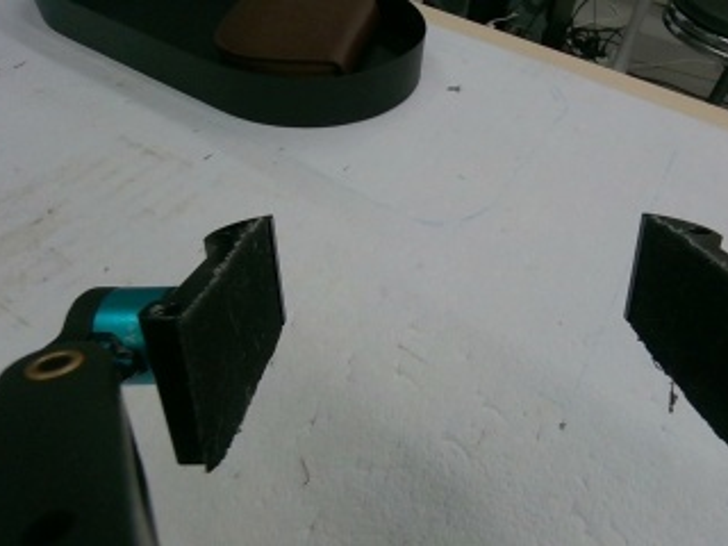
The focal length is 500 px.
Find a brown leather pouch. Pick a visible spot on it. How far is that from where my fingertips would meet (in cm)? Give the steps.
Where the fingertips would meet: pixel (454, 310), depth ≈ 11.2 cm
Brown leather pouch: pixel (280, 37), depth ≈ 29.5 cm
Forward = object depth - fingertip depth = 29.5 - 11.2 = 18.3 cm
Right of the fingertips ≈ -8.9 cm
Down from the fingertips ≈ -15.0 cm
Total distance = √(forward² + right² + down²) = √(18.3² + (-8.9)² + (-15.0)²) = 25.3 cm
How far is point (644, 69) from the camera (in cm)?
174.6
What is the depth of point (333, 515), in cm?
15.0
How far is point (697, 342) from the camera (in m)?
0.092
